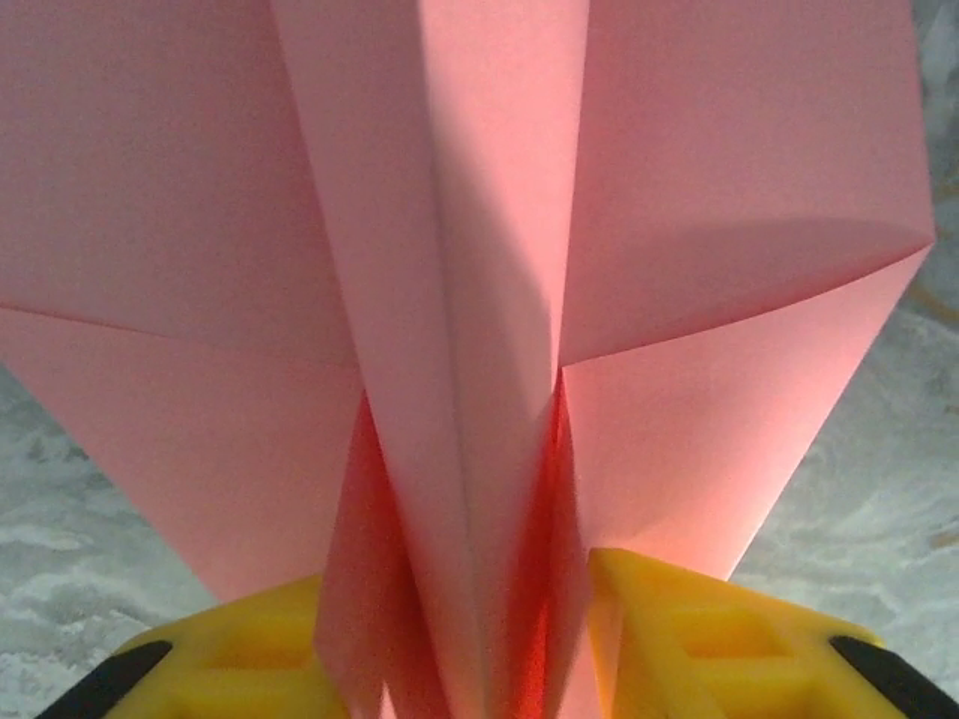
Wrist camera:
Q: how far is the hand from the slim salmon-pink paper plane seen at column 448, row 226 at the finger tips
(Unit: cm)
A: 5.7 cm, roughly.
